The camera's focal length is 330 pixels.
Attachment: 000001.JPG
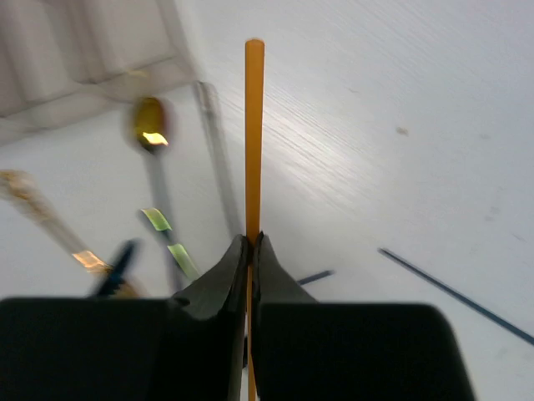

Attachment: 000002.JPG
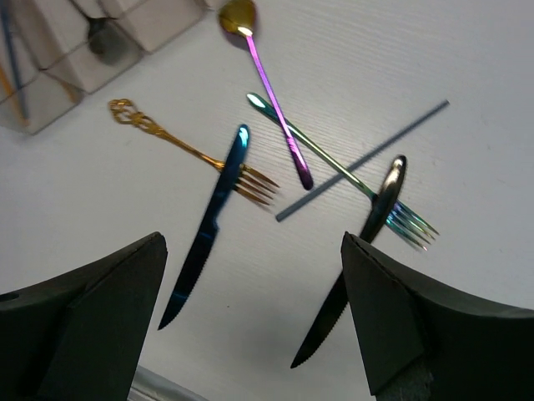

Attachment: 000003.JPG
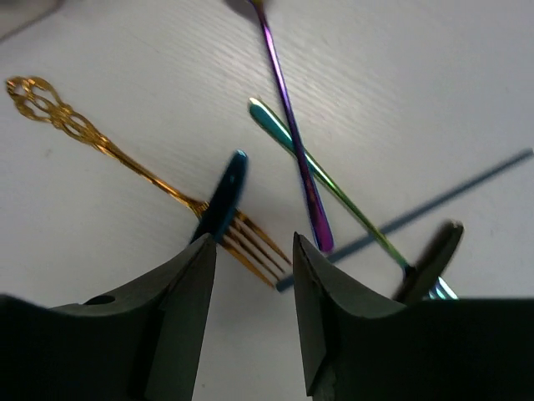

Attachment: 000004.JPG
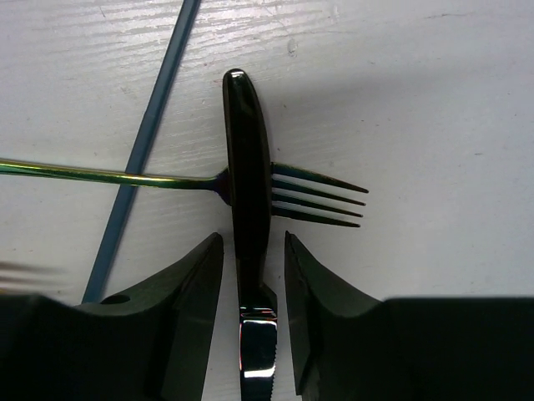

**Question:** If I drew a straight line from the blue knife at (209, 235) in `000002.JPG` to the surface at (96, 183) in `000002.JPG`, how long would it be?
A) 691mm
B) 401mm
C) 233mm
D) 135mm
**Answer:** D

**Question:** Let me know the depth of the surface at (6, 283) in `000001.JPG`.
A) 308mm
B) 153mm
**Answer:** A

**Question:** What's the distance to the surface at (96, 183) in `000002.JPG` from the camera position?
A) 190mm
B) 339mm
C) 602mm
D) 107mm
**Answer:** B

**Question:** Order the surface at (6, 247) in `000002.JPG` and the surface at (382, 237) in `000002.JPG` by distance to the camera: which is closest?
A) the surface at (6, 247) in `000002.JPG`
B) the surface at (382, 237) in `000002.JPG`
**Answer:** B

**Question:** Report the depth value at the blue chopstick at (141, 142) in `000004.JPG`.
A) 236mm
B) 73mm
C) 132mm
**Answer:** C

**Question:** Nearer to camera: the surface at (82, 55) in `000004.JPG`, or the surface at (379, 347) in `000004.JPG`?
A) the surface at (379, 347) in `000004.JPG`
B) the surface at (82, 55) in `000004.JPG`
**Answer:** A

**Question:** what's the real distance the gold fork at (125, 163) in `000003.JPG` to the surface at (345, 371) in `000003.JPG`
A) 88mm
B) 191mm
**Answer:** B

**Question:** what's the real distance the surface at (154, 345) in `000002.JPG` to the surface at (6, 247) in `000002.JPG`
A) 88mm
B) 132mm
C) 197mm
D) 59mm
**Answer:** C

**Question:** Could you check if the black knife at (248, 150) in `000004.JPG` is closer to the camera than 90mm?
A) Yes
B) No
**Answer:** B

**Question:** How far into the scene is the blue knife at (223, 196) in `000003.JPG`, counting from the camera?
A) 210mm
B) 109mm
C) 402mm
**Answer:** A

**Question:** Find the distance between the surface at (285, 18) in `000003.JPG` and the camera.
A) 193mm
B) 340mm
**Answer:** A

